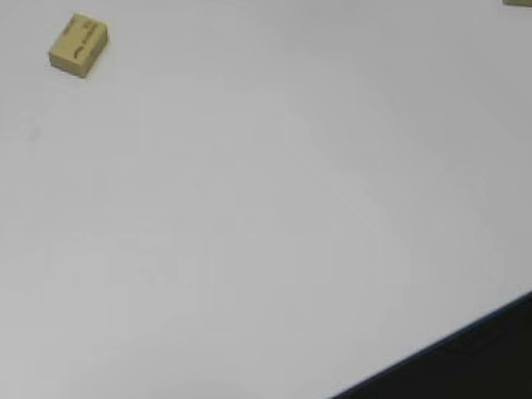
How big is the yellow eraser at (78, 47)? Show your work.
Physical size ~ 3.4 cm
Opposite edges: (64, 70), (95, 21)
Size in the image = sqrt((95 - 64)**2 + (70 - 21)**2) = 58 px
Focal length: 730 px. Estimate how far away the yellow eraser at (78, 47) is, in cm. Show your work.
Distance from the camera = focal length * physical size / size in the image = 730 * 3.4 / 58 = 42.8 cm
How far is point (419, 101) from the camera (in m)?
0.41
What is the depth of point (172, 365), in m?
0.34
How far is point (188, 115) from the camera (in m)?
0.40
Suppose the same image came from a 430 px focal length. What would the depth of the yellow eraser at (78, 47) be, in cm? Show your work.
Distance from the camera = focal length * physical size / size in the image = 430 * 3.4 / 58 = 25.2 cm
